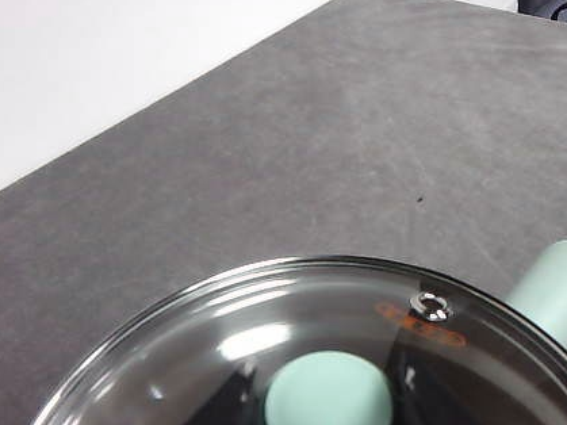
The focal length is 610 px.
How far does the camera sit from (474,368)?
184mm

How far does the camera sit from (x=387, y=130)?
0.55m

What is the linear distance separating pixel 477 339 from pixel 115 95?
466 millimetres

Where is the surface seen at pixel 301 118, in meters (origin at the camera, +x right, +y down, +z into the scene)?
(0.017, -0.087, 0.572)

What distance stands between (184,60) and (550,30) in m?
0.40

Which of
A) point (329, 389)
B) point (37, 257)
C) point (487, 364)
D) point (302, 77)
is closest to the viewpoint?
point (329, 389)

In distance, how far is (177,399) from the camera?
0.19 metres

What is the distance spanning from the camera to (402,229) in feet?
1.45

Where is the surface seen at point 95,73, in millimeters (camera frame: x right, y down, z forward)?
(-162, -120, 554)

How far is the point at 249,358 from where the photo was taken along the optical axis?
0.607 feet

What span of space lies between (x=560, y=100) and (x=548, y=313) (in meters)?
0.40

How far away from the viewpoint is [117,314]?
399mm

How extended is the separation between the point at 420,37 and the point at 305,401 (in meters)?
0.63

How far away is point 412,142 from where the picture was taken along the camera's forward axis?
52.7 cm

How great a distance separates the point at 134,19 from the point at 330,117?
0.637 feet

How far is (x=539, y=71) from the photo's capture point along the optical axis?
0.61 meters

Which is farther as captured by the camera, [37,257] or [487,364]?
[37,257]

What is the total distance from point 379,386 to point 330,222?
0.33m

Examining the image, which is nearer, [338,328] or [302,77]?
[338,328]

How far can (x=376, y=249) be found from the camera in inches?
16.83

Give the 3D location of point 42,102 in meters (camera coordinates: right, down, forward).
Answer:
(-0.195, -0.090, 0.522)

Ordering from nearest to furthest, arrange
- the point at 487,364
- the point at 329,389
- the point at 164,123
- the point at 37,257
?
1. the point at 329,389
2. the point at 487,364
3. the point at 37,257
4. the point at 164,123

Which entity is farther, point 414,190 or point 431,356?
point 414,190
